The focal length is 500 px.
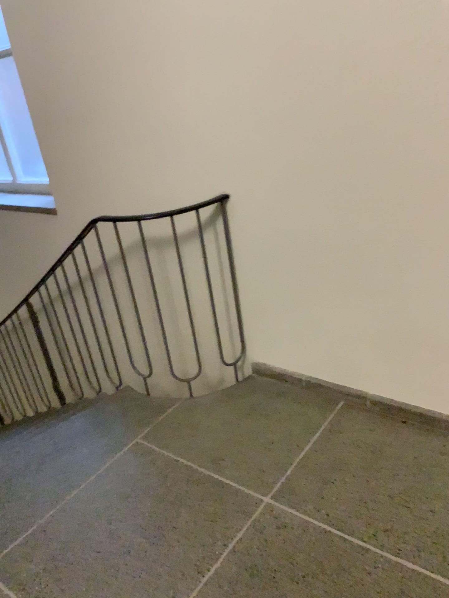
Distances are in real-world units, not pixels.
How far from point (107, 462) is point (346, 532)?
0.98 m

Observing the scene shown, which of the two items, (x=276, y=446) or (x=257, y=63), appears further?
(x=276, y=446)

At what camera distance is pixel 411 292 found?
1831 millimetres

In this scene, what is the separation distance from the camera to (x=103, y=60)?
2.31m

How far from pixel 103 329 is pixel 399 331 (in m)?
1.56

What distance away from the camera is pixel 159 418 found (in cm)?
229

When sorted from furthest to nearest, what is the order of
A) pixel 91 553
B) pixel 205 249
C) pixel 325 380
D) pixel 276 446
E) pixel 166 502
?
pixel 205 249 → pixel 325 380 → pixel 276 446 → pixel 166 502 → pixel 91 553

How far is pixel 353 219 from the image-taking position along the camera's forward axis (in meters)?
1.87

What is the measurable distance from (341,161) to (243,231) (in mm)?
572

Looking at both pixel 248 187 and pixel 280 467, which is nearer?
pixel 280 467

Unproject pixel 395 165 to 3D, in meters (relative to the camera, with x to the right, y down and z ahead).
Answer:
(0.58, -0.43, 1.69)

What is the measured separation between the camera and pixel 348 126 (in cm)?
173

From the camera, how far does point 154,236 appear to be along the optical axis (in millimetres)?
2621

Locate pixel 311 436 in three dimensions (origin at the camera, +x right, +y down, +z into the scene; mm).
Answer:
(354, 584, 2023)

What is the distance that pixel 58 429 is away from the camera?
7.64ft

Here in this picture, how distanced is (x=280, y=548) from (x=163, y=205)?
63.1 inches

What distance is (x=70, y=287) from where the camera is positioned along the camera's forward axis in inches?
124

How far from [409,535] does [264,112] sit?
1.54m

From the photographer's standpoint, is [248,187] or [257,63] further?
[248,187]

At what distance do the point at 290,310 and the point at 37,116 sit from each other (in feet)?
5.91

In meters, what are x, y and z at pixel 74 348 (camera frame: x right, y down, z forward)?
(-0.90, 0.34, 3.05)

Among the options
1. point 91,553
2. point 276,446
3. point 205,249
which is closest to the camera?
point 91,553

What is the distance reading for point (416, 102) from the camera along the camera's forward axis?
1.56m
